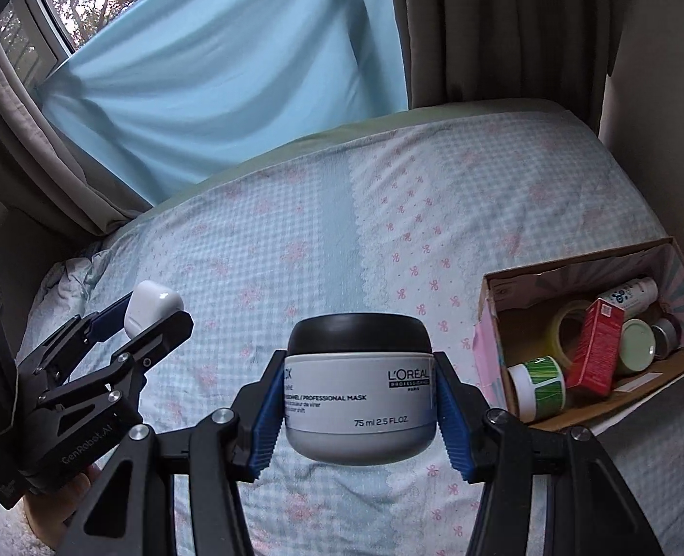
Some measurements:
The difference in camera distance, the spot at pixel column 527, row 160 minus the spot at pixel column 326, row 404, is 14.4 inches.
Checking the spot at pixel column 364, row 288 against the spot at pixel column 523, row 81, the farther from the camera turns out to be the spot at pixel column 523, row 81.
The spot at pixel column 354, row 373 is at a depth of 3.1 inches.
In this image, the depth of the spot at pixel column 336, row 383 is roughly 3.1 inches.
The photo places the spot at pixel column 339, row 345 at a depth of 3.4 inches.
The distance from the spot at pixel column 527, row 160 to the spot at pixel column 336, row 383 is 22.1 inches.
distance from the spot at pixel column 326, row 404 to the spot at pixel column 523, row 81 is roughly 34.6 inches
